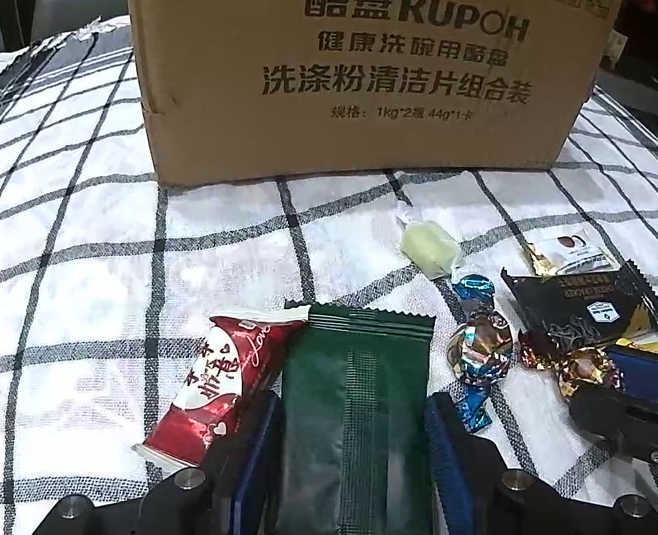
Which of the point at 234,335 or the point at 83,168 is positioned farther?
the point at 83,168

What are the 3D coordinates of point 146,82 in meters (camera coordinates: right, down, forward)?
(-0.074, -0.075, 0.142)

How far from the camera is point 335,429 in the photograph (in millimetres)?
111

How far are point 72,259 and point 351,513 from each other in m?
0.155

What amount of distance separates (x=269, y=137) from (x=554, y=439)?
6.67 inches

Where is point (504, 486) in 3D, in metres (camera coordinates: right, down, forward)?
(0.036, 0.044, 0.070)

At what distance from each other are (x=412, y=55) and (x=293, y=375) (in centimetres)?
13.8

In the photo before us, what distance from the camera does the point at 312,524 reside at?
95 millimetres

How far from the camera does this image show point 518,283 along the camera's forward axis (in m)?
0.151

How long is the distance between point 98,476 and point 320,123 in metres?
0.165

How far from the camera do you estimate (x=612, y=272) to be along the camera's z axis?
16.4 cm

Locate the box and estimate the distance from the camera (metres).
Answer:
(371, 39), 0.150 metres

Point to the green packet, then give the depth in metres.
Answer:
(357, 440), 0.110 metres

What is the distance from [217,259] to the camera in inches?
6.48

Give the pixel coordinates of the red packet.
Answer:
(224, 380)

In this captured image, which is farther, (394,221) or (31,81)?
(31,81)

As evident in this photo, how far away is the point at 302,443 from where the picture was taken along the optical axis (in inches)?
4.27

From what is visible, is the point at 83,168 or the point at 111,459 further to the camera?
the point at 83,168

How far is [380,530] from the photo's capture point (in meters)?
0.094

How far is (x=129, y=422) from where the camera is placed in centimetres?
11.6
